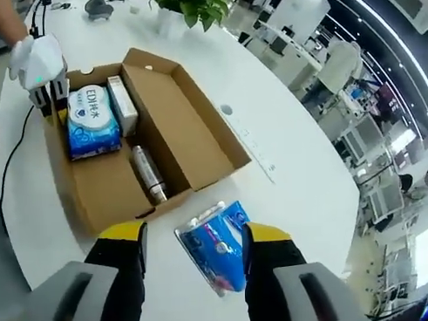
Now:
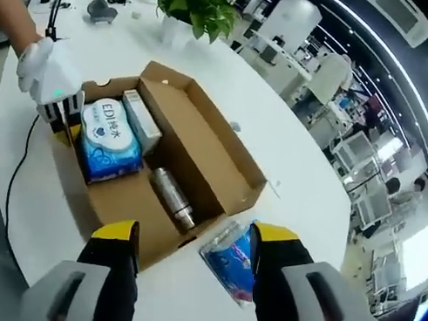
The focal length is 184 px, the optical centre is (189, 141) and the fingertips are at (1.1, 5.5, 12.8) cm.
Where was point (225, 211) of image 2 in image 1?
[191, 186]
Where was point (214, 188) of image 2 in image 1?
[181, 163]
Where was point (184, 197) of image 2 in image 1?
[158, 174]
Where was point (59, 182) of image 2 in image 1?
[49, 162]
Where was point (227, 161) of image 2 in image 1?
[209, 141]
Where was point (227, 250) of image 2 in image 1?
[199, 229]
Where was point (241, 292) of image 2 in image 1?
[219, 279]
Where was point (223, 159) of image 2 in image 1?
[204, 138]
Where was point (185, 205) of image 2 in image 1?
[159, 181]
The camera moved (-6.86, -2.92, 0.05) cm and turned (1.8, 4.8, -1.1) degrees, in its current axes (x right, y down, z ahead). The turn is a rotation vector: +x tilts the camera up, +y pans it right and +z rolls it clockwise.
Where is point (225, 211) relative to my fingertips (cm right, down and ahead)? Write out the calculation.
Match in image 1: (191, 186)
Lens distortion: small
With the camera's turn undone = (191, 186) rotated by (-1.8, -4.8, 1.1) degrees = (175, 192)
Shift in x = 175 - 225 = -50 px
Pixels from centre = 175 - 189 = -14 px
Depth = (focal length * move right - pixels from centre * move ahead) / shift = (184 * (-6.86) - (-14) * 0.05) / (-50) = (-1262.24 - (-0.7)) / (-50) = -1261.54 / (-50) = 25.2 cm
Right of the camera ~ 5.3 cm
Down from the camera ~ 10.2 cm
Offset = (right, down, depth) - fingertips = (5.3, 10.2, 25.2) - (1.1, 5.5, 12.8) = (4.2, 4.7, 12.4) cm
Between the fingers? no
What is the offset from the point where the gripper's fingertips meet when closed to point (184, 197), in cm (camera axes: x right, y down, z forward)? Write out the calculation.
Match in image 1: (158, 174)
Lens distortion: small
With the camera's turn undone = (158, 174) rotated by (-1.8, -4.8, 1.1) degrees = (141, 180)
Shift in x = 141 - 184 = -43 px
Pixels from centre = 141 - 189 = -48 px
Depth = (focal length * move right - pixels from centre * move ahead) / shift = (184 * (-6.86) - (-48) * 0.05) / (-43) = (-1262.24 - (-2.4)) / (-43) = -1259.84 / (-43) = 29.3 cm
Right of the camera ~ -0.8 cm
Down from the camera ~ 9.1 cm
Offset = (right, down, depth) - fingertips = (-0.8, 9.1, 29.3) - (1.1, 5.5, 12.8) = (-1.9, 3.6, 16.5) cm
Between the fingers? no
